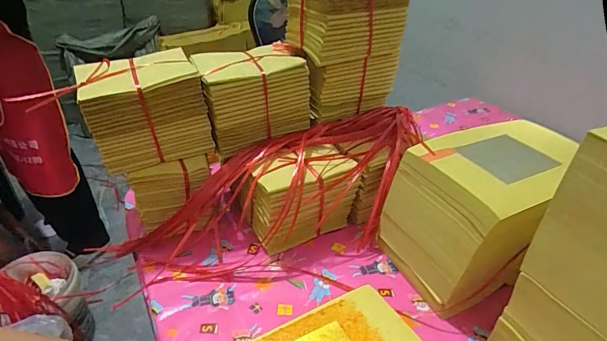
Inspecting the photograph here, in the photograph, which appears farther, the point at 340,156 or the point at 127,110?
the point at 340,156

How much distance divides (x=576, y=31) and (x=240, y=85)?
48.10 inches

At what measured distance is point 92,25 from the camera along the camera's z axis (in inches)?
80.97

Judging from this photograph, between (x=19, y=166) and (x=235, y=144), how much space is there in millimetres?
1125

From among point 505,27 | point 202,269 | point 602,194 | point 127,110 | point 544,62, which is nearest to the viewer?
point 602,194

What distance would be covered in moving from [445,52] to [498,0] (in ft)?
0.607

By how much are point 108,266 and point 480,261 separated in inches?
56.66

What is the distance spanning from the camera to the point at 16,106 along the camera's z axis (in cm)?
116.2

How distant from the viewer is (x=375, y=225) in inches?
24.34

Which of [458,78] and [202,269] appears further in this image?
[458,78]

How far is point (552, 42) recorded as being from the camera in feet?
4.164

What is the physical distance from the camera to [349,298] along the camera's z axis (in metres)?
0.509

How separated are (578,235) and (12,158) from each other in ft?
5.256

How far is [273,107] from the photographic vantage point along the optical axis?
608mm

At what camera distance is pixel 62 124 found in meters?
1.315

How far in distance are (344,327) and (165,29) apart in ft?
8.193

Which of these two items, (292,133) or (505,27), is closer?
(292,133)

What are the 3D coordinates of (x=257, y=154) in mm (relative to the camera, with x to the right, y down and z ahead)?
(-72, -25, 591)

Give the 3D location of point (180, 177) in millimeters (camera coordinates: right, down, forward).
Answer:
(-190, 10, 582)

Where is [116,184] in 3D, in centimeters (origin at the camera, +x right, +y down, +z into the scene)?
(-101.2, 7.8, 202.2)

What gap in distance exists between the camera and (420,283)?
0.559 m

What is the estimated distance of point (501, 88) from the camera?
140.1 cm

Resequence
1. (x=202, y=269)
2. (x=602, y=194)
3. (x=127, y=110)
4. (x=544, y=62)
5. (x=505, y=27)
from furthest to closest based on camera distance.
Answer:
(x=544, y=62) → (x=505, y=27) → (x=202, y=269) → (x=127, y=110) → (x=602, y=194)
